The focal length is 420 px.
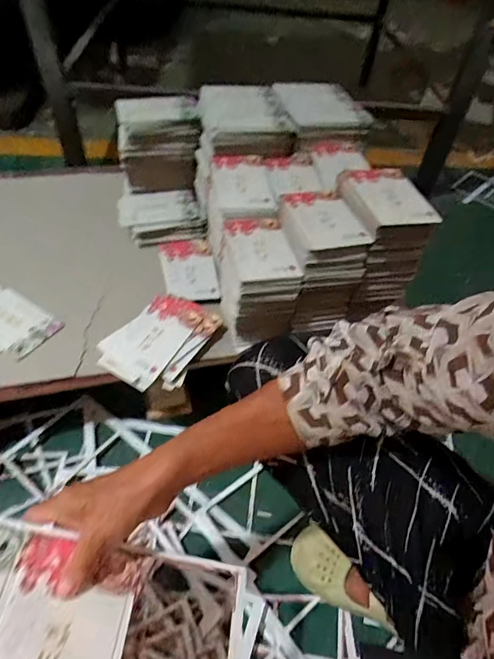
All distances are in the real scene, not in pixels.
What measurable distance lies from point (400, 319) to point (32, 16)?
41.65 inches

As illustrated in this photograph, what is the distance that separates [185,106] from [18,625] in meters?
0.78

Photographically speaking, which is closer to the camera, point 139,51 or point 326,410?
point 326,410

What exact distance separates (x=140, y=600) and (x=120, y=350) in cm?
33.0

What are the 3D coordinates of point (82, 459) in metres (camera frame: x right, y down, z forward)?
(-0.265, 0.209, 0.671)

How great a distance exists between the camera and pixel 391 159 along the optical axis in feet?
4.26

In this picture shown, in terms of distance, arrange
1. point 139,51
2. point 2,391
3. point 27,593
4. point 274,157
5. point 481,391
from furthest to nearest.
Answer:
1. point 139,51
2. point 274,157
3. point 2,391
4. point 27,593
5. point 481,391

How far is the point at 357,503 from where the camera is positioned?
393mm

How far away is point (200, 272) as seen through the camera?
2.463ft

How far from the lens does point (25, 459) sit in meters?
0.66

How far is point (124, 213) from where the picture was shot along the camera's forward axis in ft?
2.64

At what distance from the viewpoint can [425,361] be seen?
0.30 meters

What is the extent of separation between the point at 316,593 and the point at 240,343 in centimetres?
36.5

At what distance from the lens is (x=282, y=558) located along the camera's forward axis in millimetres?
605

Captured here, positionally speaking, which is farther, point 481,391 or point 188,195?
point 188,195

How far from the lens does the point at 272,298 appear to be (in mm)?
576

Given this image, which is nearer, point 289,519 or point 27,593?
point 27,593

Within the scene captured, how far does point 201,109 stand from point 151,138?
111 millimetres

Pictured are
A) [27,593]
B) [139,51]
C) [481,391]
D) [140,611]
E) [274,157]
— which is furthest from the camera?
[139,51]

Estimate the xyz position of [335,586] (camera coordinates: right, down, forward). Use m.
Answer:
(0.116, 0.337, 0.549)

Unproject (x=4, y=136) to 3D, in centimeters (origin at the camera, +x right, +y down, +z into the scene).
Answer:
(-80.8, -64.2, 137.6)

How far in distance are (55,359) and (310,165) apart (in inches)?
20.90

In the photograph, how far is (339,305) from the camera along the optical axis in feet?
2.06
